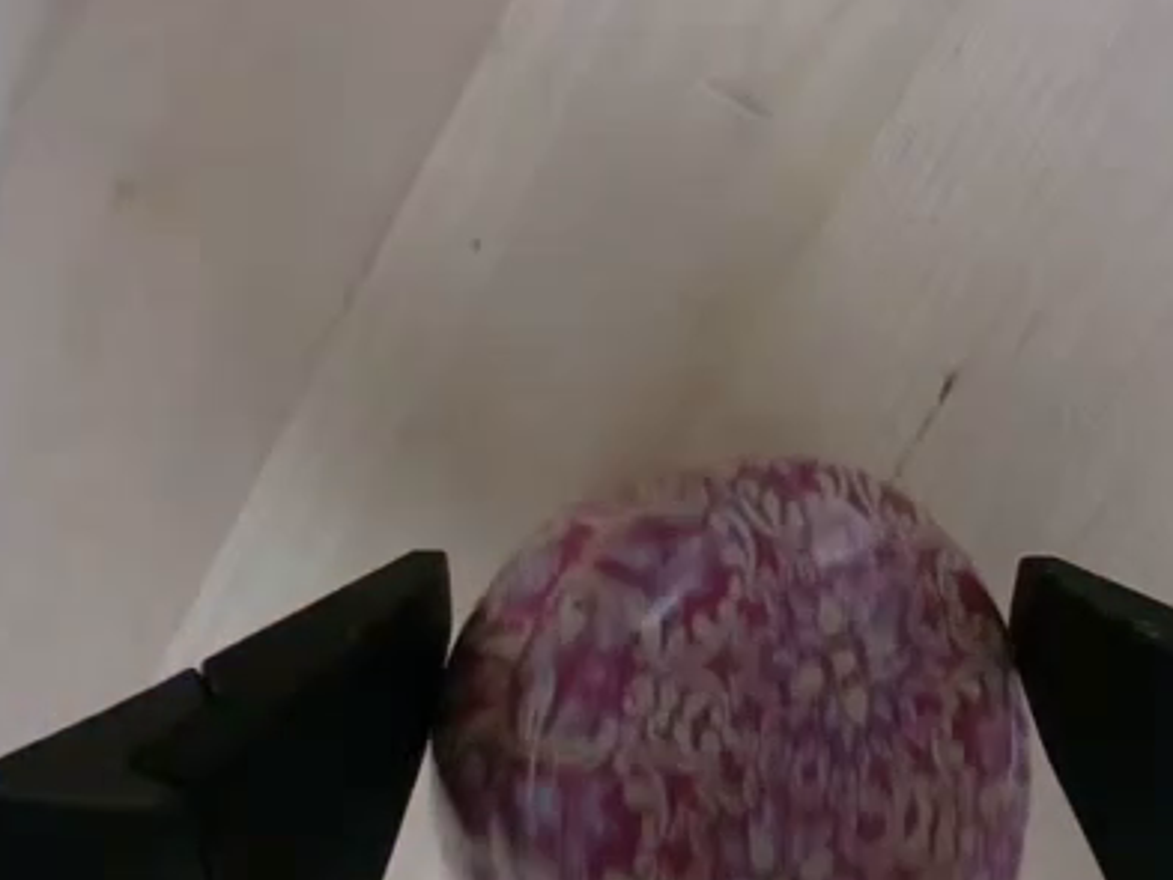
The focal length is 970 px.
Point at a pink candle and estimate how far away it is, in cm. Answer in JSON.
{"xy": [726, 702], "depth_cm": 9.6}
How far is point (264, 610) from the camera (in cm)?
13.2
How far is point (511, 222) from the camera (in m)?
0.121
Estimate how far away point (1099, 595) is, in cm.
9.3
